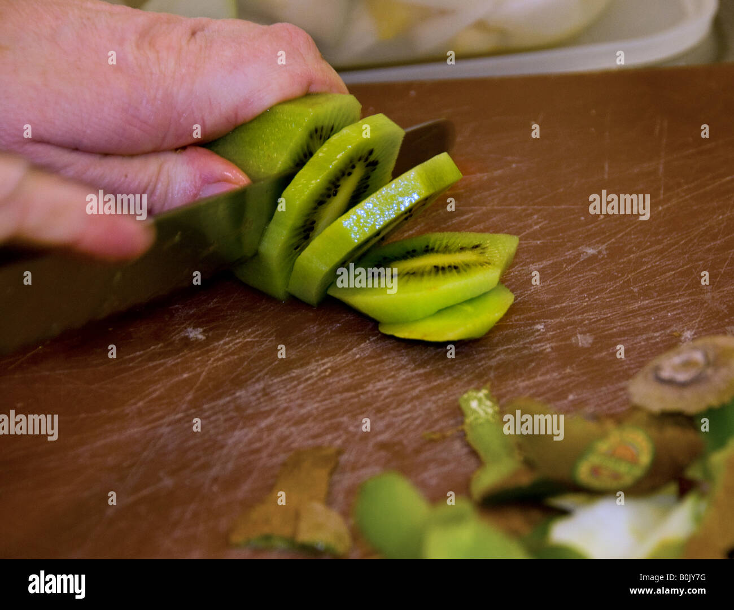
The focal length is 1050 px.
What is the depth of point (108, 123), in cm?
26.4
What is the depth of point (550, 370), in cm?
25.5
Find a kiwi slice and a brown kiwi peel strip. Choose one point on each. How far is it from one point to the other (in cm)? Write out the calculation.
Kiwi slice: pixel (430, 274), depth ~ 26.9 cm
Brown kiwi peel strip: pixel (577, 446), depth ~ 22.4 cm
Difference across the image ~ 4.8 cm
Depth difference = 26.9 - 22.4 = 4.5 cm
Straight-line distance = sqrt(difference across the image**2 + depth difference**2) = sqrt(4.8**2 + 4.5**2) = 6.6 cm
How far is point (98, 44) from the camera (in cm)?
26.7
